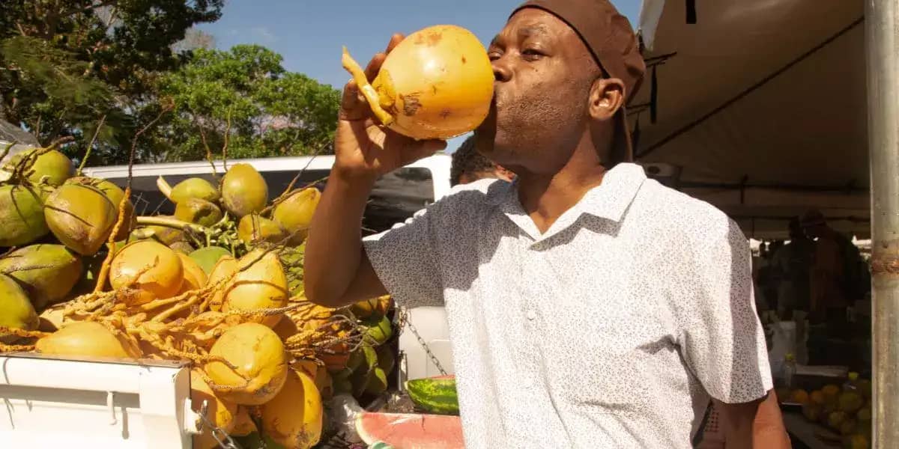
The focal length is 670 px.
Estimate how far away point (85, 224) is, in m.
2.385
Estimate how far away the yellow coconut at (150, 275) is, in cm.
224.4
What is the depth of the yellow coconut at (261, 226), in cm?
306.4
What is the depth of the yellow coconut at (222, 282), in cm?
240.6
